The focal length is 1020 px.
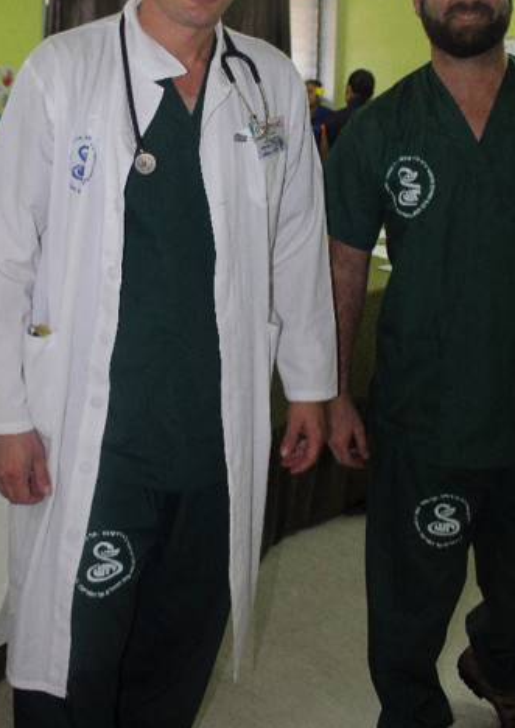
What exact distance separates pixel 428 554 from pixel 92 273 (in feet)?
2.18

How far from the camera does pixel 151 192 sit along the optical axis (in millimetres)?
1224

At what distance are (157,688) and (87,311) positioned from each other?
0.56 metres

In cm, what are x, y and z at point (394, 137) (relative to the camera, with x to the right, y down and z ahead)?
(19, -32, 141)

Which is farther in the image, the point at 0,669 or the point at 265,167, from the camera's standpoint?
the point at 0,669

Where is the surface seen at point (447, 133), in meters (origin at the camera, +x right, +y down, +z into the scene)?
(0.26, -0.32, 1.38)

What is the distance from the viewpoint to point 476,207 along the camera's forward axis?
136 cm

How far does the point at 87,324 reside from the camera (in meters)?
1.24

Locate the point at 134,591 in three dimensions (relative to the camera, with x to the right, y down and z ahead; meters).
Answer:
(-0.16, 0.30, 1.35)

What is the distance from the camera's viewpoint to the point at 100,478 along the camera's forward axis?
4.24 feet

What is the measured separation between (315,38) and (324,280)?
352 millimetres

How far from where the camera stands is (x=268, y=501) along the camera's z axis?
2102 mm

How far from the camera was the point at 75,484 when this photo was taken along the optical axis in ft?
4.16

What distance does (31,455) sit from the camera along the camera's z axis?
127cm

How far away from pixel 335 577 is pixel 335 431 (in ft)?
1.82

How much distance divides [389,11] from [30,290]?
0.60m

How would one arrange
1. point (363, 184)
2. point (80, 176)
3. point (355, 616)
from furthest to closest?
point (355, 616), point (363, 184), point (80, 176)

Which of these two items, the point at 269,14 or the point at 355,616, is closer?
the point at 269,14

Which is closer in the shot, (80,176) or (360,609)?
(80,176)

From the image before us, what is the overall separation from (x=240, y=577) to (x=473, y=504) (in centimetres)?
38

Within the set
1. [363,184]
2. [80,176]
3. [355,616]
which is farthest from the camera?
[355,616]

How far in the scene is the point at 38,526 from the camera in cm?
131

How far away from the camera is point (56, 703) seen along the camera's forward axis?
1.35 meters
